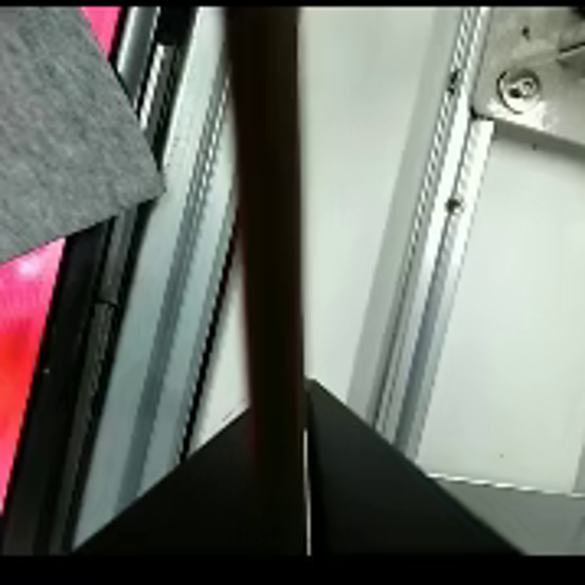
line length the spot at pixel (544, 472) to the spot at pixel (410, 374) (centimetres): 9.1
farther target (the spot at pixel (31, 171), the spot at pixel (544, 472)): spot at pixel (544, 472)
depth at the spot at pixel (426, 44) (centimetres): 34.4
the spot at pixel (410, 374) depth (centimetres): 34.8
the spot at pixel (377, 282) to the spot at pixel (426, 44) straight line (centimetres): 10.6
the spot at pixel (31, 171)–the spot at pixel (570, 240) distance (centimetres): 24.3
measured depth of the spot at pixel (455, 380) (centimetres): 36.2
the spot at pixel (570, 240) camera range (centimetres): 37.3
